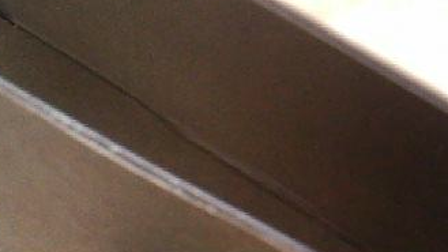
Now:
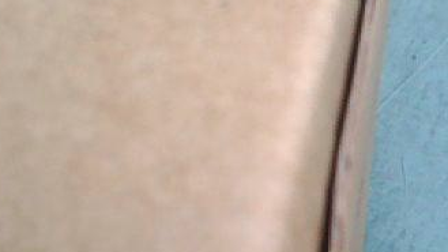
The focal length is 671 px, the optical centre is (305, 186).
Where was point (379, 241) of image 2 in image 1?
out of view
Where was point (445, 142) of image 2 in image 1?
out of view
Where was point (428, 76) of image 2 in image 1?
out of view
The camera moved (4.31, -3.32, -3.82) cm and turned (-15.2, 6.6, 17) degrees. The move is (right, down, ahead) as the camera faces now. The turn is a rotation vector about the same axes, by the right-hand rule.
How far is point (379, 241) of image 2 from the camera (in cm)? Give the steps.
Same point in image 1: out of view, so can't triangulate
Estimated depth ~ 30.4 cm
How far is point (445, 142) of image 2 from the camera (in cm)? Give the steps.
Same point in image 1: out of view, so can't triangulate
Estimated depth ~ 31.4 cm
